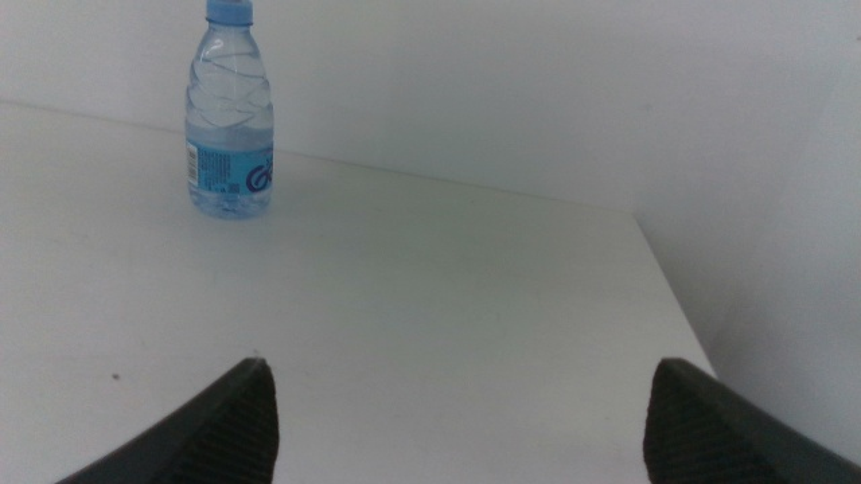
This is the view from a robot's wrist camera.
(1) sideways + vertical offset from gripper axis to the bottle
Report lengths in cm. Answer in JSON. Use signs: + is right and down.
Solution: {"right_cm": -15.9, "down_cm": -0.7}
(2) The blue label right of the gripper? Answer in JSON.
Solution: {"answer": false}
(3) Quick one: depth of the bottle? Report lengths in cm. Answer in JSON.
Solution: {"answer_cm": 45.9}
